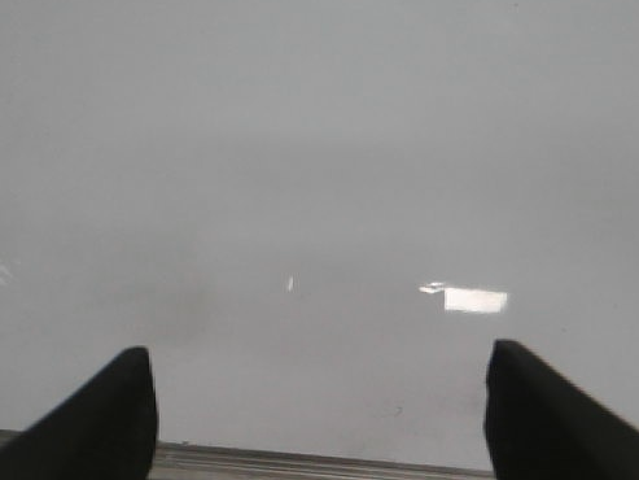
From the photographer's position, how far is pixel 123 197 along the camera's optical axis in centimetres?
31.6

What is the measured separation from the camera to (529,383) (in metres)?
0.097

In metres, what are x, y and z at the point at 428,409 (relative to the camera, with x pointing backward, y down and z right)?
(-0.312, 0.082, 0.053)

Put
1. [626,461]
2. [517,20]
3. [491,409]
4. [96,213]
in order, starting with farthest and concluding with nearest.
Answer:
[96,213] → [517,20] → [491,409] → [626,461]

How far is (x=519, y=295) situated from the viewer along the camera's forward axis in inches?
12.00

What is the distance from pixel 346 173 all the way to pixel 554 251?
105 mm

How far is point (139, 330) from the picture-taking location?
320 millimetres

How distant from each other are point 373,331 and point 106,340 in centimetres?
13.3

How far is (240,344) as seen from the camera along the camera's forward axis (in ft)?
1.037

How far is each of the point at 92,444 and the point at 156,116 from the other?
0.813 feet

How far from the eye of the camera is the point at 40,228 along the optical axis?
0.321 m

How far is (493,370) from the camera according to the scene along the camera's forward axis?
0.112 meters

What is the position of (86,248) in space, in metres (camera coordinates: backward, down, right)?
(-0.319, 0.004, -0.116)

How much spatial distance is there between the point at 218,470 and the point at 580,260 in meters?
0.202

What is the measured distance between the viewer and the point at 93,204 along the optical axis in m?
0.317

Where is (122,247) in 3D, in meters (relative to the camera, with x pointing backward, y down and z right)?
(-0.318, 0.003, -0.098)

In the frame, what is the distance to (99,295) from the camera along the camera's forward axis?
32.0cm

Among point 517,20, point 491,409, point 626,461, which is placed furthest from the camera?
point 517,20

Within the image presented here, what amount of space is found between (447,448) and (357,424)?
0.045 metres

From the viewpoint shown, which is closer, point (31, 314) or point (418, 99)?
point (418, 99)

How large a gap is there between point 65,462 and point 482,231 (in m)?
0.252

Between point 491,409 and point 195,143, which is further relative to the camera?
point 195,143
